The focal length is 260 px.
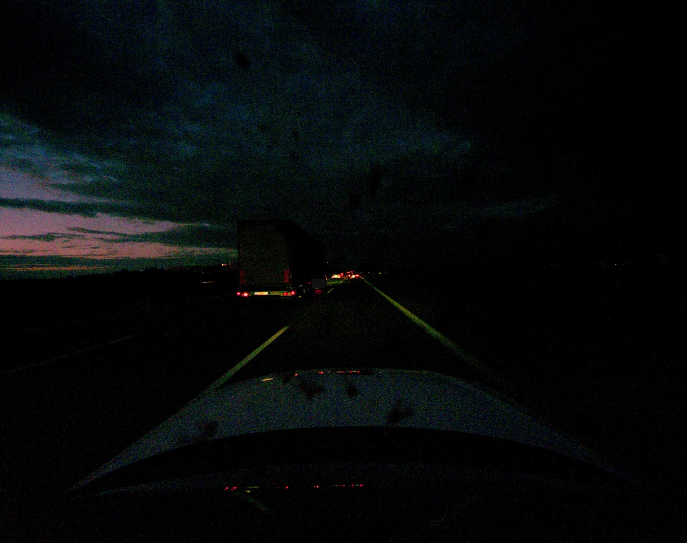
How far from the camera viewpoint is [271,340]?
577cm

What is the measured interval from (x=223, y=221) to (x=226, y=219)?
20 centimetres

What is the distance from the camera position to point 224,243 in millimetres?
10506

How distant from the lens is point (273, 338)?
19.3 ft

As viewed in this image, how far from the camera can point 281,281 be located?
413 inches

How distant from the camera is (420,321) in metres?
7.61

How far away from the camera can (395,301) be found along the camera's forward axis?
41.4 ft

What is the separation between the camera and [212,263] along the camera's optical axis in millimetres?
10407

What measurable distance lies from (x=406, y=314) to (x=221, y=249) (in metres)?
7.70

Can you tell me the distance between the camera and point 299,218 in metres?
10.5

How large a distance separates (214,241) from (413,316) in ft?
27.1

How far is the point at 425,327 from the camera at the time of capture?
6849 millimetres

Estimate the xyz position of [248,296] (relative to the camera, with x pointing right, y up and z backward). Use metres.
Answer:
(-4.13, -1.08, -10.61)

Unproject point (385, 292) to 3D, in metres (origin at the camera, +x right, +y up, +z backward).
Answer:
(2.61, -1.57, -17.92)

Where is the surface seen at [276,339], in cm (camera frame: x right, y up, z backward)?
(-165, -158, -591)
